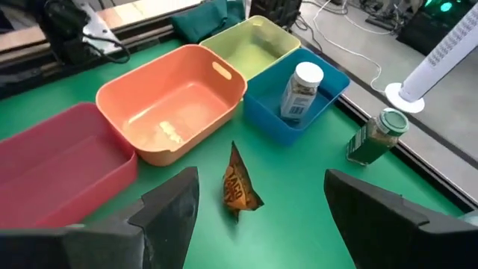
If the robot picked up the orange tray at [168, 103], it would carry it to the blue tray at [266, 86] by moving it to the right in the frame.
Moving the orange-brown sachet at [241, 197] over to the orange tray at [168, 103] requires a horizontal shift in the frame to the left.
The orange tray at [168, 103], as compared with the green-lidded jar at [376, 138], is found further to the left in the image.
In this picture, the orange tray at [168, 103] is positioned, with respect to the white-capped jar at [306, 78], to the left.
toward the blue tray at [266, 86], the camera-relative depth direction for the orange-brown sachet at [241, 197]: farther
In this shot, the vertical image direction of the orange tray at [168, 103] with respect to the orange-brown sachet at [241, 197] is up.
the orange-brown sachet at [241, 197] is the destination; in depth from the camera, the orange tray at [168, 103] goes closer
